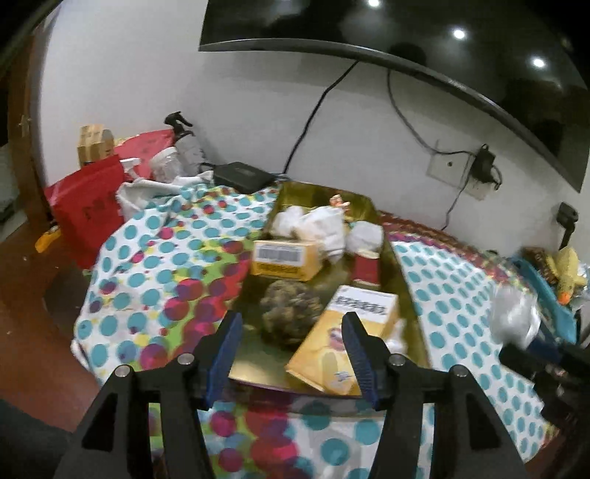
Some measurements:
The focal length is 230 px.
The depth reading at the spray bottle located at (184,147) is 443 mm.
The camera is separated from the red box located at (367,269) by 249 mm.
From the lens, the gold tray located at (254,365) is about 175 mm away.
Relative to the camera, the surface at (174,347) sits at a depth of 174 mm.
